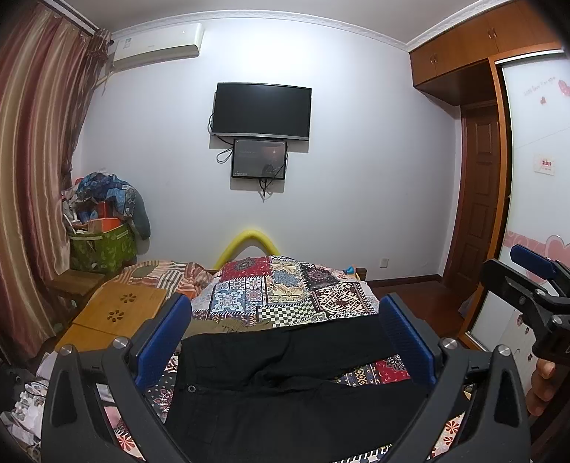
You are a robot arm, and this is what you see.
Prompt: Which one's nearer, the spot at (321, 172) or the spot at (225, 394)?
Response: the spot at (225, 394)

Prompt: Locate a television with one point. Don't guess: give "N/A" if it isn't shown.
Response: (262, 111)

Prompt: Check which of the spot at (365, 387) and the spot at (323, 223) is farther from the camera.
Response: the spot at (323, 223)

Prompt: Point to a patterned bedspread. Don't guess: give "N/A" if it isn't shown.
Response: (280, 291)

